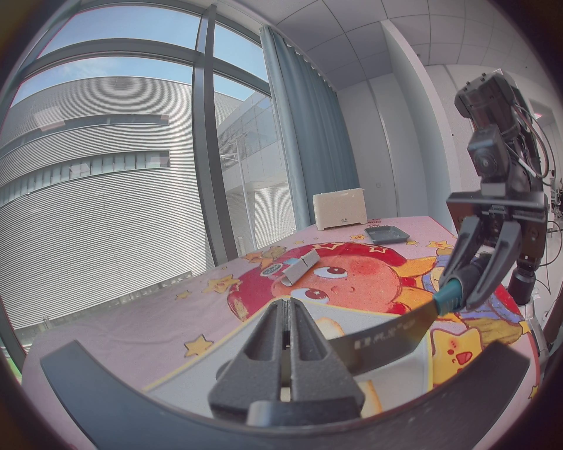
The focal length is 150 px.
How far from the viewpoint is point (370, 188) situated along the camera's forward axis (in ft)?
7.62

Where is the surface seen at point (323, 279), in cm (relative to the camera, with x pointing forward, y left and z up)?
(25.7, -7.5, -9.7)

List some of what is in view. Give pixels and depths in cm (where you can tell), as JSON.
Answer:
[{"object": "dark grey plate", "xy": [387, 235], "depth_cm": 40.9}, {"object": "bread", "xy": [331, 328]}, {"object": "blade", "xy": [381, 342]}]

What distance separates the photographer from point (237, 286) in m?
0.28

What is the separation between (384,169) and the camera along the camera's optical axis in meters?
2.10

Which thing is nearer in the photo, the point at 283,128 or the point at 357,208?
the point at 357,208

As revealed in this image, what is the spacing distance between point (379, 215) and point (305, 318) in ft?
9.16

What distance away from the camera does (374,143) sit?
2094mm

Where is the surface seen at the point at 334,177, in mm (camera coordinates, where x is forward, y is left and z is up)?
(1569, -587, 518)

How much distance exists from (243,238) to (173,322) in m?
0.77

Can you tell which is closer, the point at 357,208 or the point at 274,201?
the point at 357,208

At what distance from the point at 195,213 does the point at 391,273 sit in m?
0.84

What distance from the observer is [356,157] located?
2354 mm

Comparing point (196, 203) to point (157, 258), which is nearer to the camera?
point (157, 258)

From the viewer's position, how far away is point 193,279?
0.33m

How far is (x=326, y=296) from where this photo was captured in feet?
0.67

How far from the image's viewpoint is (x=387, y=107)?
1.77 meters

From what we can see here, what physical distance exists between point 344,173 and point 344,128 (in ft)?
3.37
